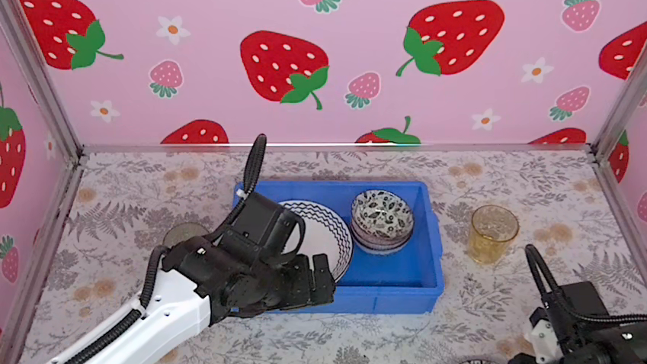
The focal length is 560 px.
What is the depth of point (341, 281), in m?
0.982
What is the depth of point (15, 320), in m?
1.026
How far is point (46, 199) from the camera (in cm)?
119.8
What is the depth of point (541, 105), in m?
1.196
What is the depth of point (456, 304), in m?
0.998
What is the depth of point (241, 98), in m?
1.172
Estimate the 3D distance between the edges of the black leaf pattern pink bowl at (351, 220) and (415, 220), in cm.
11.8
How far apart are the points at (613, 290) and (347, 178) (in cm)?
54.8
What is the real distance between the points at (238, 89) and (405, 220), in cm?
44.3
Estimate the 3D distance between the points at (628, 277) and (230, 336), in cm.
73.9
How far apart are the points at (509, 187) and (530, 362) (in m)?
0.518
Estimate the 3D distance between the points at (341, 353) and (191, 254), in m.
0.455
